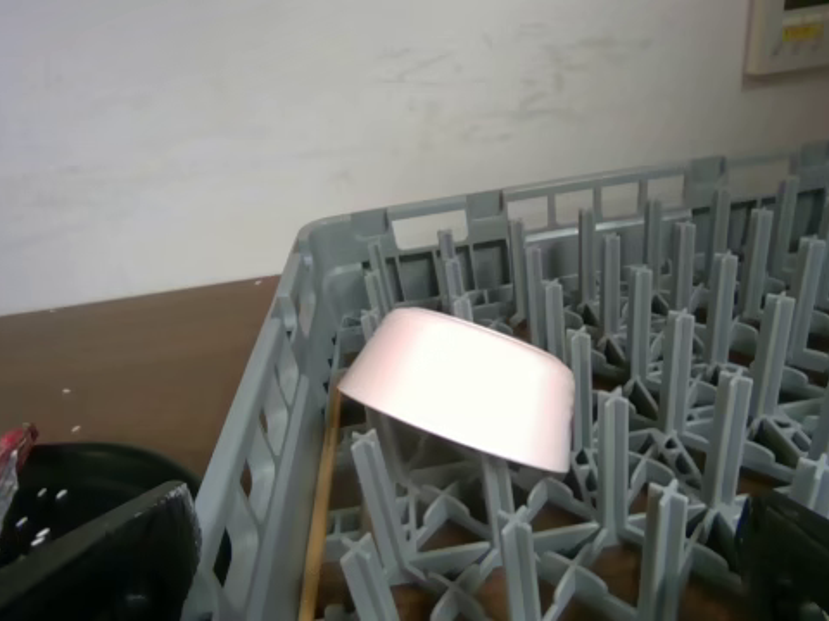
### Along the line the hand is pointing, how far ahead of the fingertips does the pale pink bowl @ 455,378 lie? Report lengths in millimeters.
130 mm along the approach axis.

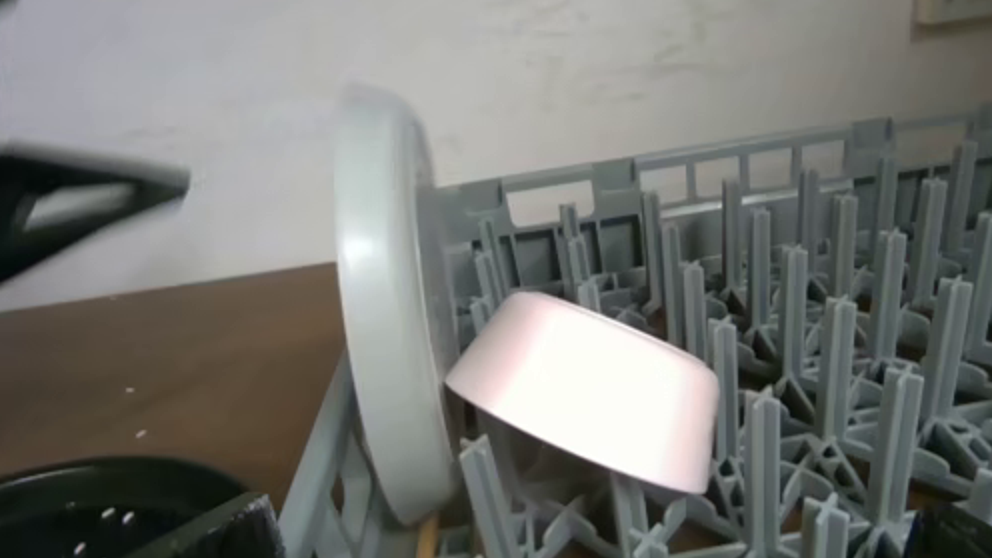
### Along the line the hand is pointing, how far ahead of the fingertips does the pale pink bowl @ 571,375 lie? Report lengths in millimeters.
130 mm along the approach axis.

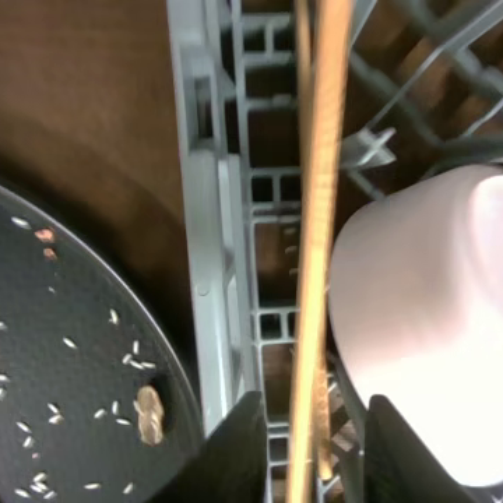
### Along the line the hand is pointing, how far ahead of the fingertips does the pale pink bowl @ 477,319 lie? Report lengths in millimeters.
36 mm along the approach axis.

